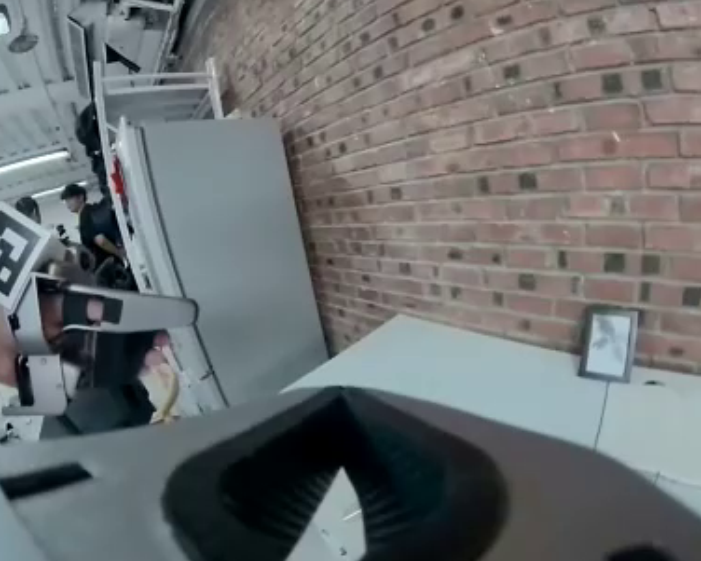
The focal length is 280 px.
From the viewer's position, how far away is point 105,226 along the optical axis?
0.990 m

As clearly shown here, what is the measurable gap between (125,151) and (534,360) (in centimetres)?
121.8

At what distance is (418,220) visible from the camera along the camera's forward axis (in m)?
0.769

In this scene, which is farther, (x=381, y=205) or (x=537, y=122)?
(x=381, y=205)

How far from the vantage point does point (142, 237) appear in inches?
29.94

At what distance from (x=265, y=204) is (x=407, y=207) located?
50.3 cm

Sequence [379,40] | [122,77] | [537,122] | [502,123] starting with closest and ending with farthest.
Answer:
[537,122], [502,123], [379,40], [122,77]

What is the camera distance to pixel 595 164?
1.377ft

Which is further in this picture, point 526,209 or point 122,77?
point 122,77

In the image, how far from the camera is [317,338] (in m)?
1.205

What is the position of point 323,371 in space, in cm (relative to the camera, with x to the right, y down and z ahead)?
(-7.1, 24.2, 73.3)

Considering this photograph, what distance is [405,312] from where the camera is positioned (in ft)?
3.059

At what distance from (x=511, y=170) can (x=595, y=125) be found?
7.77 inches

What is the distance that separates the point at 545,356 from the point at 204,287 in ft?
3.211

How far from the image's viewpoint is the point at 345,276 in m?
1.091

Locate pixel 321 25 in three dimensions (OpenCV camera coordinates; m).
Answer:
(-0.096, -0.830, 0.709)

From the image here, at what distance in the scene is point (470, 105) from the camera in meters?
0.544

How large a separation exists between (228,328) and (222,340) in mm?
43

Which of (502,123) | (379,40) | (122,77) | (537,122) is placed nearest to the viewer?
(537,122)

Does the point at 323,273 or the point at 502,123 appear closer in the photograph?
the point at 502,123

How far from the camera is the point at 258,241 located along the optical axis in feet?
3.150

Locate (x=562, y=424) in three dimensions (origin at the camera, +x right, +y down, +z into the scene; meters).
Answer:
(0.381, 0.269, 0.419)

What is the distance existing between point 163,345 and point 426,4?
851 millimetres
